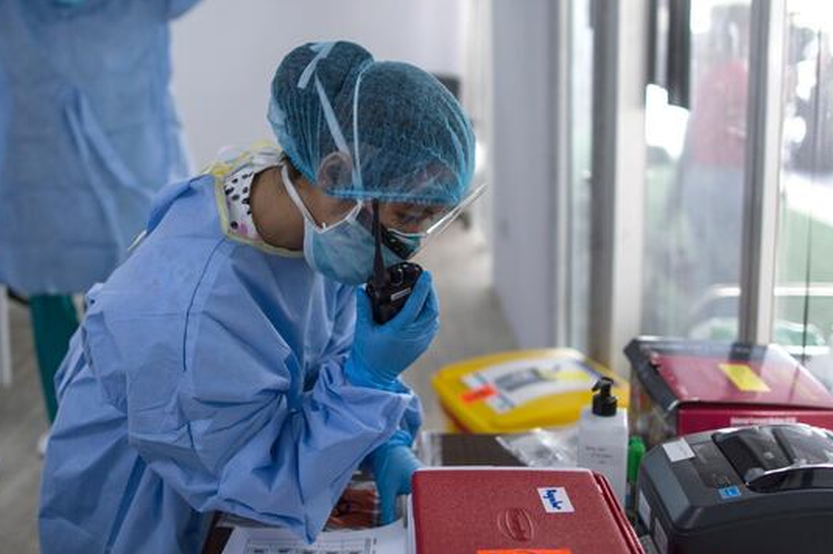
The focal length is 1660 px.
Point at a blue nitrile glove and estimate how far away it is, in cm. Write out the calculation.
Pixel: (391, 338)
Opposite edges: (354, 383), (432, 274)
Apparent size = sqrt((432 - 354)^2 + (383 - 274)^2) = 134 px
True size: about 13.0 cm
Distance = focal length * true size / apparent size = 1660 * 13.0 / 134 = 161.0 cm
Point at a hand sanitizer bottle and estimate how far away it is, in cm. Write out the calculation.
Pixel: (604, 438)
Opposite edges: (598, 380), (620, 504)
Apparent size = sqrt((620 - 598)^2 + (504 - 380)^2) = 126 px
True size: about 12.9 cm
Distance = focal length * true size / apparent size = 1660 * 12.9 / 126 = 170.0 cm
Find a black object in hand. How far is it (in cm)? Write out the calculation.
Pixel: (388, 277)
Opposite edges: (376, 199), (391, 318)
Apparent size = sqrt((391 - 376)^2 + (318 - 199)^2) = 120 px
True size: about 11.5 cm
Distance = focal length * true size / apparent size = 1660 * 11.5 / 120 = 159.1 cm
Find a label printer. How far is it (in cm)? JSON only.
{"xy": [780, 515], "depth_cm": 142.5}
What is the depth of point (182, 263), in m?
1.609
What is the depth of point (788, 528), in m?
1.428
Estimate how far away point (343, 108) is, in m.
1.567
